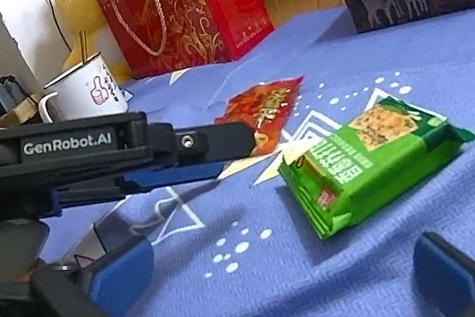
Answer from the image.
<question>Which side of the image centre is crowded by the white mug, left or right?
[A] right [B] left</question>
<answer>[B]</answer>
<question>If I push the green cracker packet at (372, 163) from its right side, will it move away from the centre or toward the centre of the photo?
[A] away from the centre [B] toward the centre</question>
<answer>[B]</answer>
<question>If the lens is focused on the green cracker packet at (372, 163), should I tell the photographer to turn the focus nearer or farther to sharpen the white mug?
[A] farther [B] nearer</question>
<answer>[A]</answer>
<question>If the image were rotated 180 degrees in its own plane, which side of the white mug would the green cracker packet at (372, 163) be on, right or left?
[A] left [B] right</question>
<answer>[A]</answer>
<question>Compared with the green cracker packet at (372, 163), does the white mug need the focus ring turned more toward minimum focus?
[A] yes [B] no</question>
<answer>[B]</answer>
